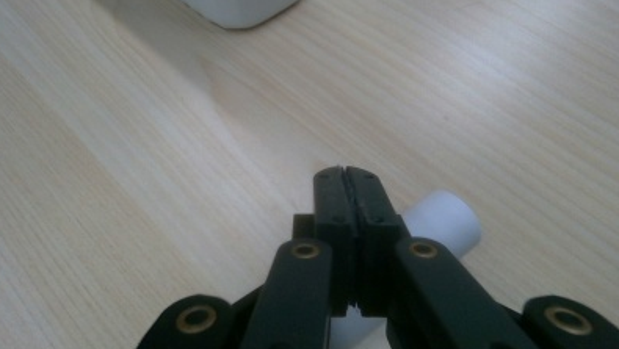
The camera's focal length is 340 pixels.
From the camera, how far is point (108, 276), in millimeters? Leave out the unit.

127

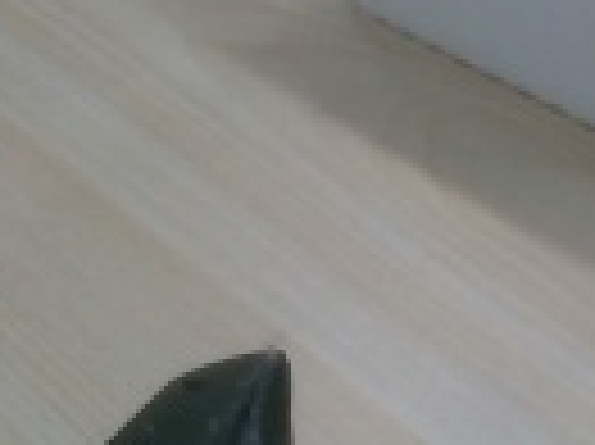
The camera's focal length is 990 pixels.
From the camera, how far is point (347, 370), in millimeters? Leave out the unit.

208

